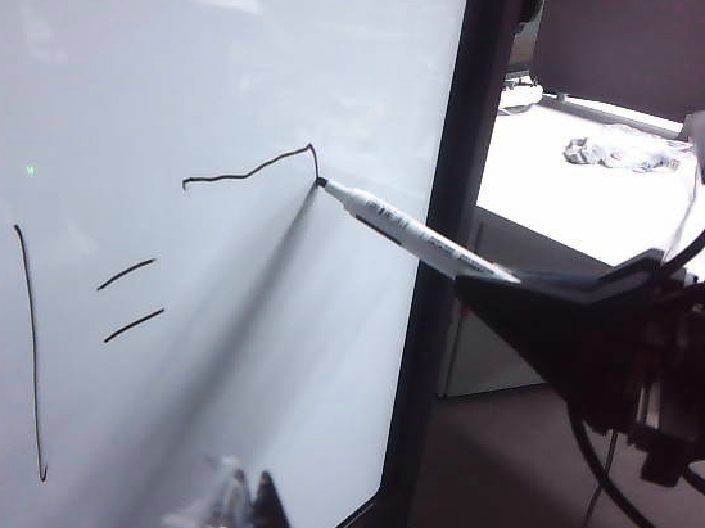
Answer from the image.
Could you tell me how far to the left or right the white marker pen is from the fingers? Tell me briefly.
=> It comes to 7.6cm right.
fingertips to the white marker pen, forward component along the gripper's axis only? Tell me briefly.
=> 17.9cm from the fingertips.
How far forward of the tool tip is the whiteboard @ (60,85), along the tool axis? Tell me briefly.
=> 14.1cm in the pointing direction.
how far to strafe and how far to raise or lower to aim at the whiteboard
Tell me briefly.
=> I'd say 7.6cm left and 3.4cm up.
